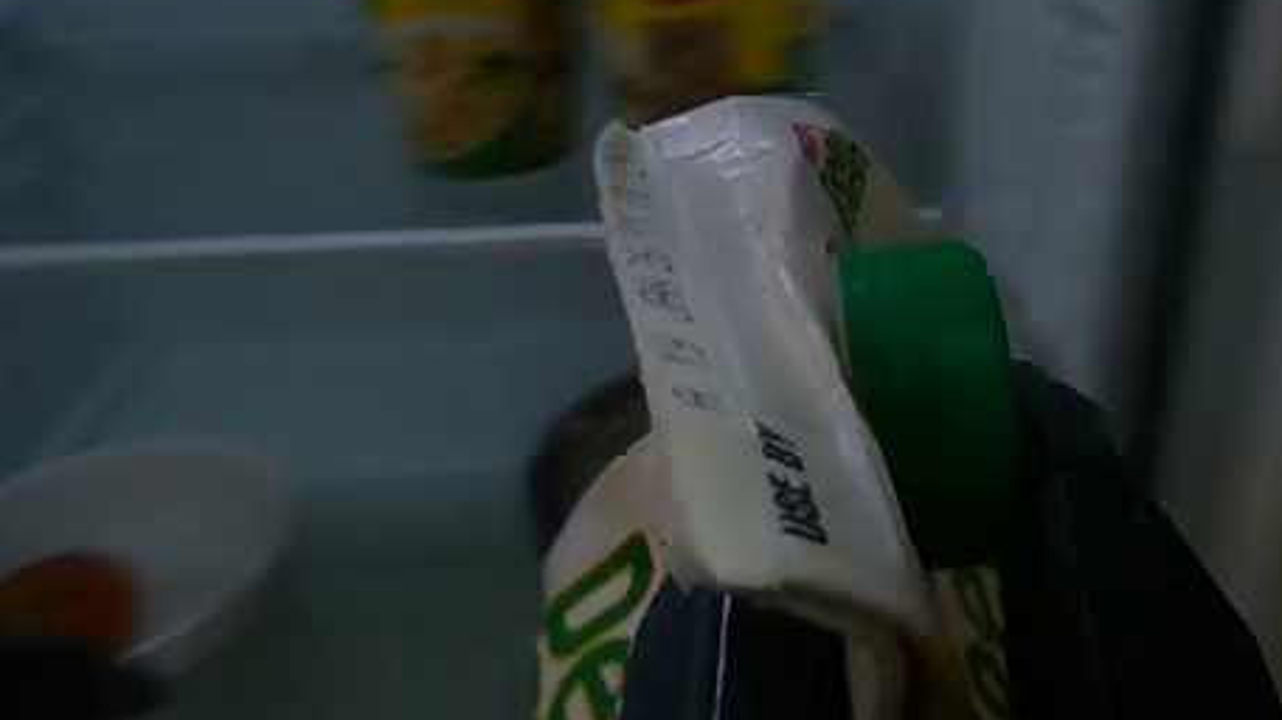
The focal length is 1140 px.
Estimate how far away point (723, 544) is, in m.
0.067
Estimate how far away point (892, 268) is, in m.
0.094
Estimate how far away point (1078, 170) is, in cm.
28.3
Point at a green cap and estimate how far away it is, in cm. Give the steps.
Position in the image: (926, 392)
Opposite edges: (914, 246), (963, 565)
Size in pixels = √((963 - 914)² + (565 - 246)²) = 323 px
Physical size ≈ 2.6 cm
Distance from the camera = focal length × physical size / size in pixels = 1140 × 2.6 / 323 = 9.2 cm
